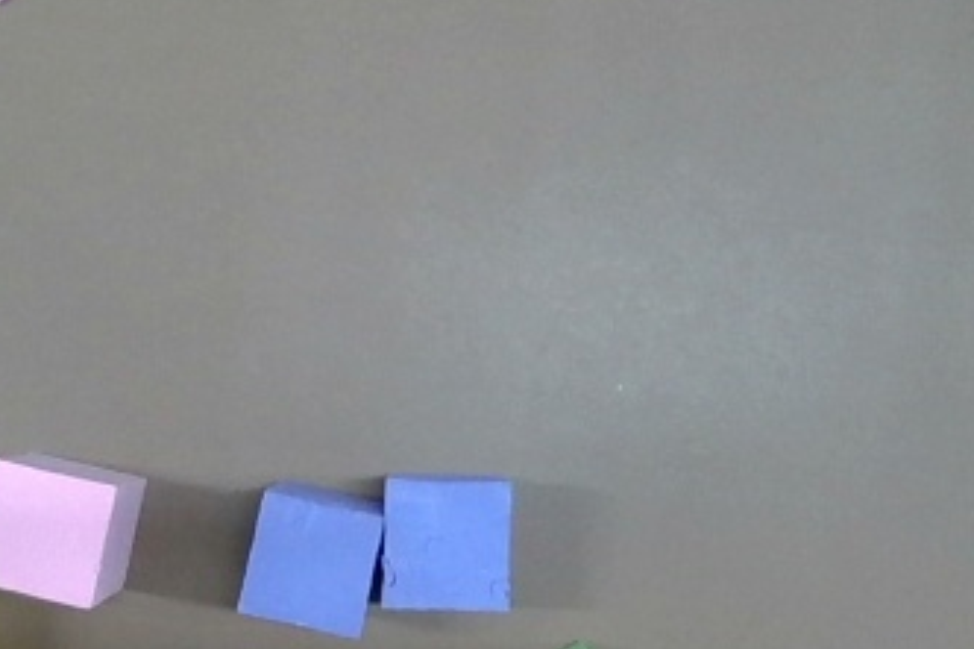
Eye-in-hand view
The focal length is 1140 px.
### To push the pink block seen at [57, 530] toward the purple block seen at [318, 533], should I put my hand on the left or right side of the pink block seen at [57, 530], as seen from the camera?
left

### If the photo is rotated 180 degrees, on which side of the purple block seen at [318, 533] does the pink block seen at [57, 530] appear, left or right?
right

